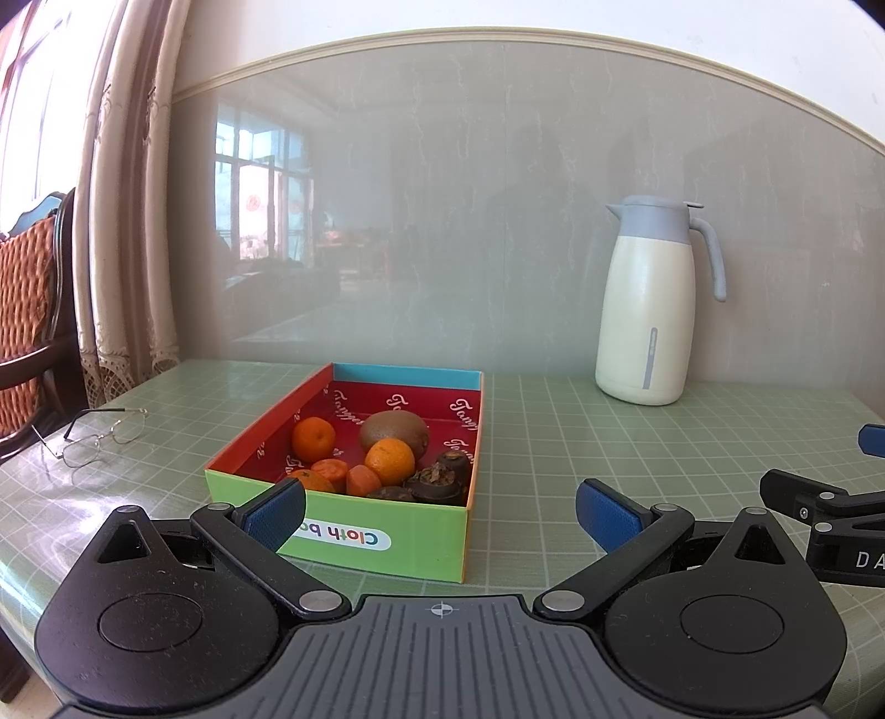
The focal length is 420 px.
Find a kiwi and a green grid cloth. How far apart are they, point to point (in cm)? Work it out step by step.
Kiwi: at (404, 425), depth ~ 33.7 cm
Green grid cloth: at (698, 453), depth ~ 36.3 cm
Offset across the image ~ 29.7 cm
Depth offset = 36.3 - 33.7 = 2.6 cm
Straight-line distance = sqrt(offset across the image**2 + depth offset**2) = sqrt(29.7**2 + 2.6**2) = 29.8 cm
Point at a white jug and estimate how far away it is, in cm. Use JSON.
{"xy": [646, 328], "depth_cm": 45.0}
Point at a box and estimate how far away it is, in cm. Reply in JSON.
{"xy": [370, 535], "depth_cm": 21.5}
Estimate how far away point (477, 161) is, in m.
0.538
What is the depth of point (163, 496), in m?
0.273
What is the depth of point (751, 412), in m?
0.443
